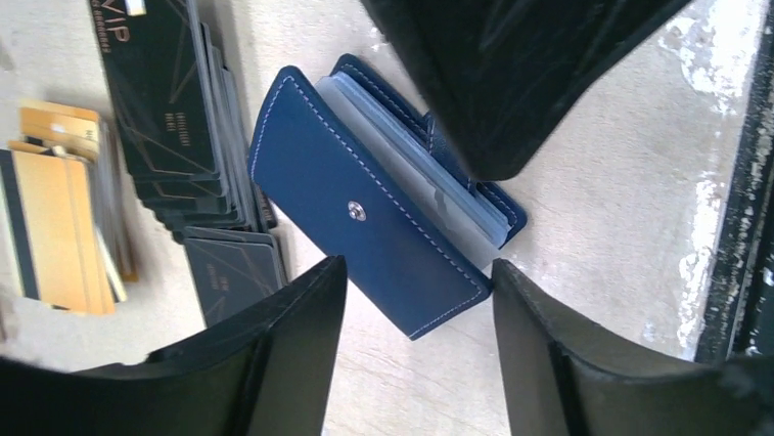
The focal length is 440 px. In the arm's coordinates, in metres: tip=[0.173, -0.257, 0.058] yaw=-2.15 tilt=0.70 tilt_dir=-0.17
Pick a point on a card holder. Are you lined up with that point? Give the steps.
Card holder: pixel (373, 226)
Going straight down, the gripper lands at: (424, 258)
Error right in the picture: about -0.021 m
Error up in the picture: about 0.009 m
Picture right, in the arm's axes = (cos(yaw), sin(yaw)) = (cos(-2.15), sin(-2.15)) = (-0.547, -0.837)
Picture up, in the arm's axes = (-sin(yaw), cos(yaw)) = (0.837, -0.547)
Move = error right * picture right + error up * picture up = -0.021 * (-0.547, -0.837) + 0.009 * (0.837, -0.547) = (0.019, 0.013) m
New position = tip + move = (0.173, -0.257) + (0.019, 0.013) = (0.192, -0.244) m
Distance to move = sqrt(0.019^2 + 0.013^2) = 0.023 m
Lined up (within 0.02 m)? 0.023 >= 0.02, so no
